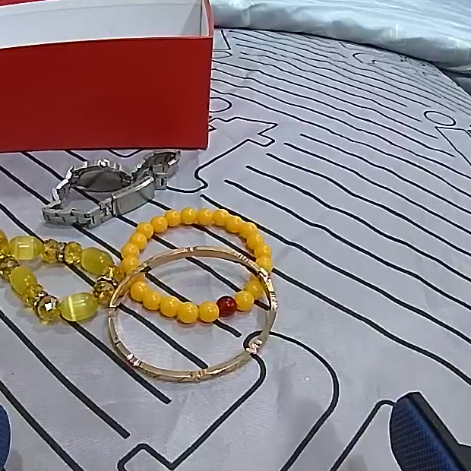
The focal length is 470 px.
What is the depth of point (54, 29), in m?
0.37
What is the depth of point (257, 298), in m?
0.18
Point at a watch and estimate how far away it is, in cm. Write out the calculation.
Location: (104, 202)
Endpoints: (102, 159), (121, 215)
Size in the image = sqrt((121 - 102)^2 + (215 - 159)^2) = 59 px
True size ≈ 2.9 cm
Distance from the camera = focal length * true size / size in the image = 470 * 2.9 / 59 = 23.1 cm
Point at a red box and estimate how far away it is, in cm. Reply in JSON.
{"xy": [99, 67], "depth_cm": 22.5}
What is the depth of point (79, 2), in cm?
35.2
